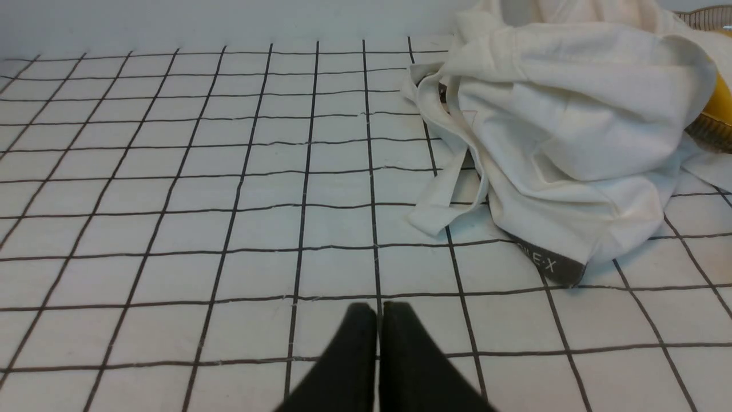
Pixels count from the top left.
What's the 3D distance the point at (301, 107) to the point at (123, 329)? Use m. Roughly 0.243 m.
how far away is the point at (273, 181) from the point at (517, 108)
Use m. Roughly 0.176 m.
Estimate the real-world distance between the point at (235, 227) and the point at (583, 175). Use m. Roughly 0.224 m.
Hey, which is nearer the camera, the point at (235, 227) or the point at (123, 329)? The point at (123, 329).
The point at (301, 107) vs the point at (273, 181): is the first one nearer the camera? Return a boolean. False
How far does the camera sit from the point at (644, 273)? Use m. Roughly 0.307 m.
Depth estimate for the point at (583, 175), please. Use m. Roughly 0.322 m.
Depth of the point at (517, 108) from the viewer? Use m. Roughly 0.312 m.
